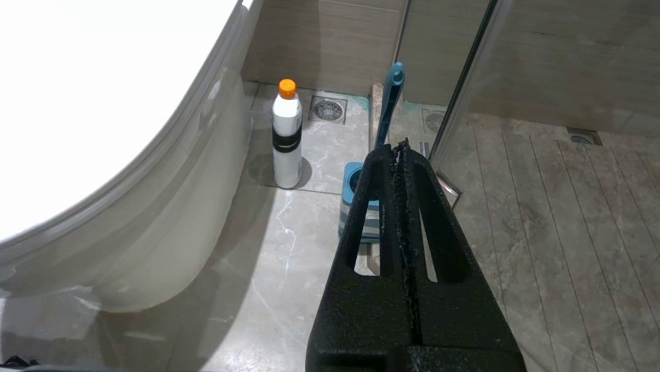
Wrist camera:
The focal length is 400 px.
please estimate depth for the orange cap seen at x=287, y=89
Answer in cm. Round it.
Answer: The depth is 77 cm.
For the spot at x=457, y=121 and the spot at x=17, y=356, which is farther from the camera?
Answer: The spot at x=17, y=356 is the farther one.
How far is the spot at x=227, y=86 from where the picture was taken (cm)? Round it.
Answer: Estimated at 62 cm.
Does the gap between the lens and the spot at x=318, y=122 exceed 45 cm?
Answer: yep
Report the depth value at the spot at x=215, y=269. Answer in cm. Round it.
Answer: The camera is 80 cm from the spot at x=215, y=269.
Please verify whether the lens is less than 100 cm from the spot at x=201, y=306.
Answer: yep
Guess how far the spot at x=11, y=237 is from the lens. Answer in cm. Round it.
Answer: Close to 35 cm.
